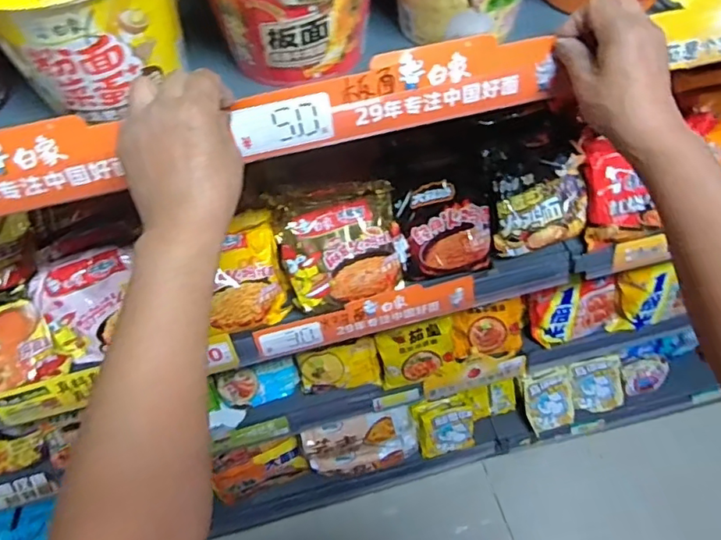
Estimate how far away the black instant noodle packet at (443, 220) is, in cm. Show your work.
Edges: (443, 178), (443, 276)
Physical size ≈ 13.0 cm
Size in pixels = 276 − 178 = 98 px
Focal length ≈ 560 px
Distance from the camera = focal length × physical size ÷ size in pixels = 560 × 13.0 ÷ 98 = 74.3 cm
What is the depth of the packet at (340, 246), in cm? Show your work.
Edges: (306, 186), (337, 309)
Physical size ≈ 16.0 cm
Size in pixels = √((337 − 306)² + (309 − 186)²) = 127 px
Distance from the camera = focal length × physical size ÷ size in pixels = 560 × 16.0 ÷ 127 = 70.6 cm
